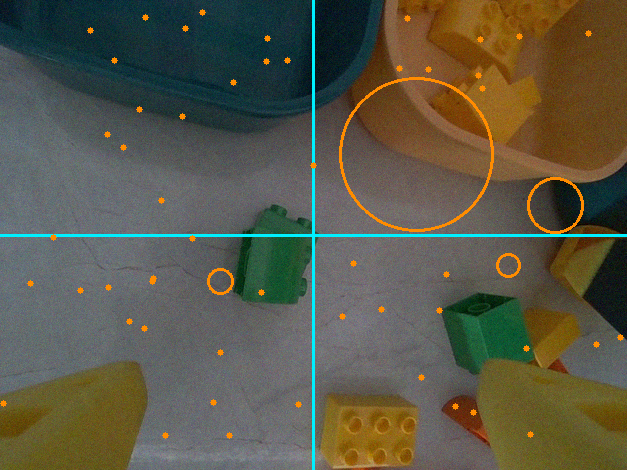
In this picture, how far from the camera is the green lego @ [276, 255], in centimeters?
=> 16.6 cm
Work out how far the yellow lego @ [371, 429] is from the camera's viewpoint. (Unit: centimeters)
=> 20.0 cm
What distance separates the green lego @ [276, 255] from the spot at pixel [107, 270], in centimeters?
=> 8.5 cm
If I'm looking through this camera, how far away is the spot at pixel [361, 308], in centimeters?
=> 22.4 cm
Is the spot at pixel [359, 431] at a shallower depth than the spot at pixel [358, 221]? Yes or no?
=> yes
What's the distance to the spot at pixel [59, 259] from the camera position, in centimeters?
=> 17.7 cm
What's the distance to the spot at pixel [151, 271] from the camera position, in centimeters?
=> 18.9 cm
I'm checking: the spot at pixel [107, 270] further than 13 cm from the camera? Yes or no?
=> yes
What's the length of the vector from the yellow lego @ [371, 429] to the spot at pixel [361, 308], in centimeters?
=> 6.4 cm
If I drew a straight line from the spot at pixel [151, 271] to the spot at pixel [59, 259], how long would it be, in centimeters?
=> 4.1 cm
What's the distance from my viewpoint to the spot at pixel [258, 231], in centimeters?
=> 16.1 cm
